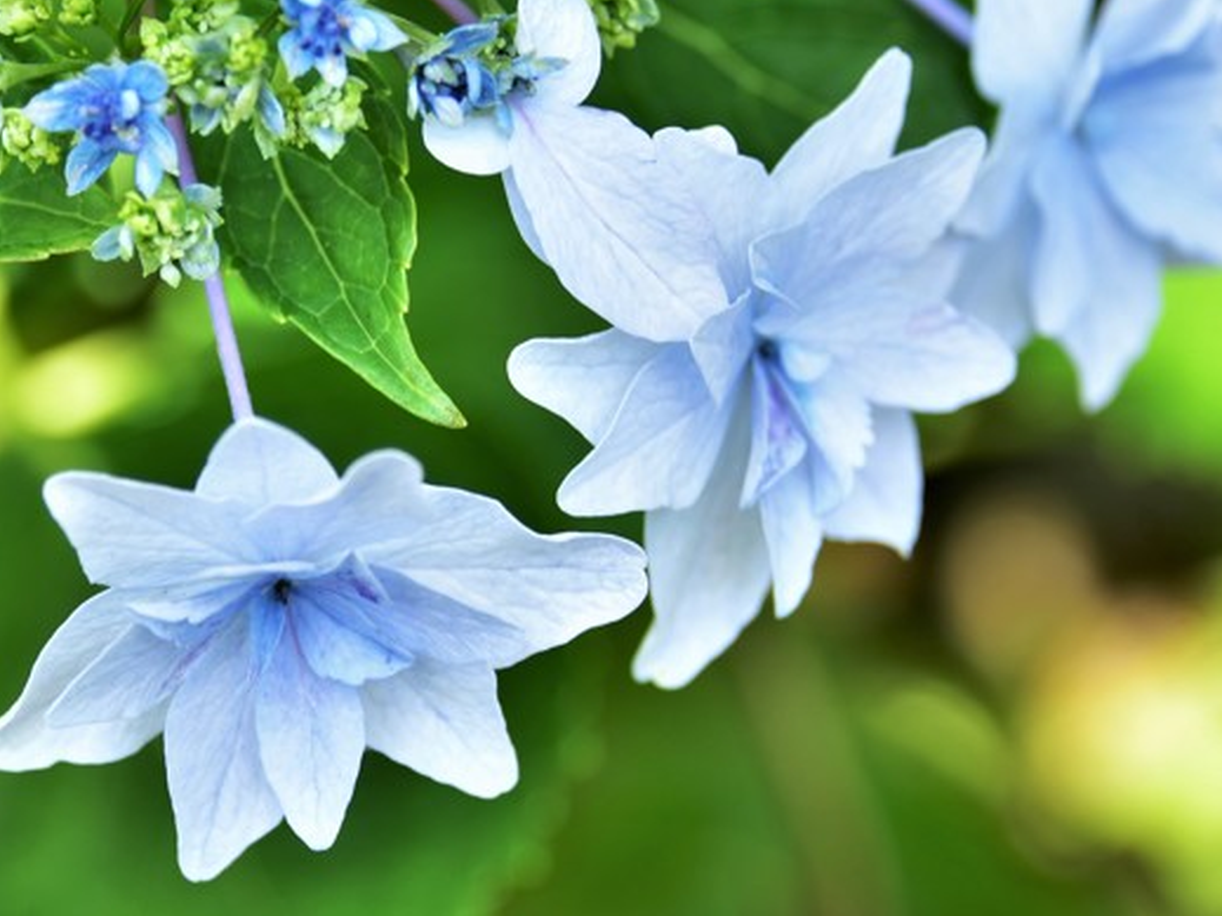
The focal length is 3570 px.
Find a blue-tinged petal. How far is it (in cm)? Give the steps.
Position in the image: (702, 575)
Edges: (672, 686), (742, 422)
Size in pixels = sqrt((742 - 672)^2 + (686 - 422)^2) = 273 px
Physical size: about 2.0 cm
Distance from the camera = focal length * physical size / size in pixels = 3570 * 2.0 / 273 = 26.2 cm
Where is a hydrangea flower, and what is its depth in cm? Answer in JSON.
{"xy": [295, 632], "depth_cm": 24.8}
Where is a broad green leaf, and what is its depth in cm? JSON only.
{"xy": [104, 851], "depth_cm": 36.3}
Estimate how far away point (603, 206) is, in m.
0.243
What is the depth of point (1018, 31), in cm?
28.0
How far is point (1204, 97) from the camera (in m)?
0.290
